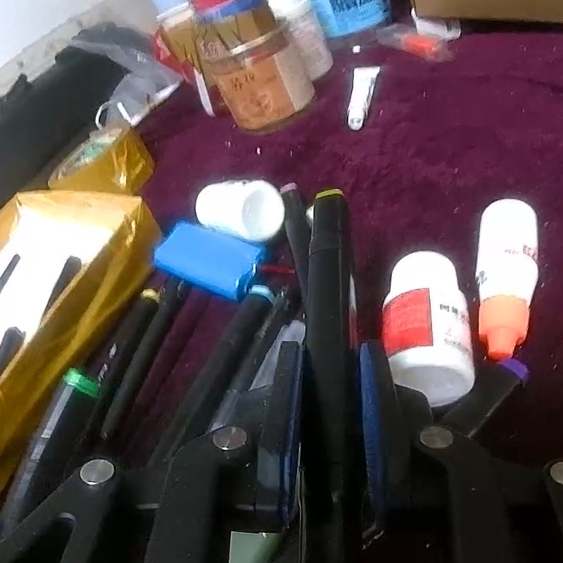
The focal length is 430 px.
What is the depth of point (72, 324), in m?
0.223
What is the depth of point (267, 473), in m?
0.072
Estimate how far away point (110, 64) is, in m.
1.219
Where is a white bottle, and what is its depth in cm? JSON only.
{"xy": [425, 333], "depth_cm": 14.0}
